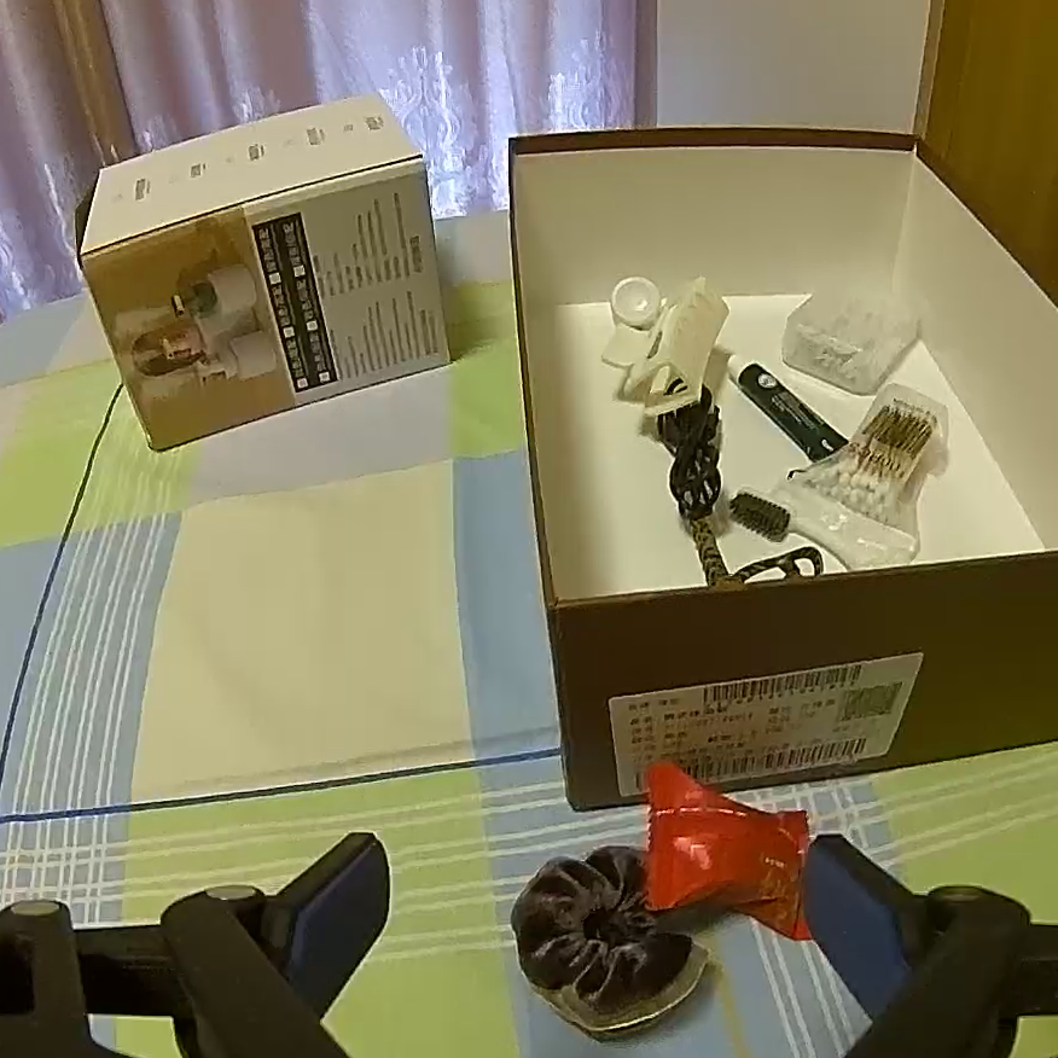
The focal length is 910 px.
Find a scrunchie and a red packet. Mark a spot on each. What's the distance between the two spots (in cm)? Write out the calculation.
Scrunchie: pixel (612, 942), depth ≈ 26.1 cm
Red packet: pixel (726, 849), depth ≈ 27.9 cm
Gap across the image ≈ 4.4 cm
Depth gap = 27.9 - 26.1 = 1.8 cm
Total distance = √(gap across the image² + depth gap²) = √(4.4² + 1.8²) = 4.8 cm
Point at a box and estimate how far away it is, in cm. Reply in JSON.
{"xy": [879, 697], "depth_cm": 28.7}
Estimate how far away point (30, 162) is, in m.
1.070
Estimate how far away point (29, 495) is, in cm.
44.4
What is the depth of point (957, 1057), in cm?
6.4
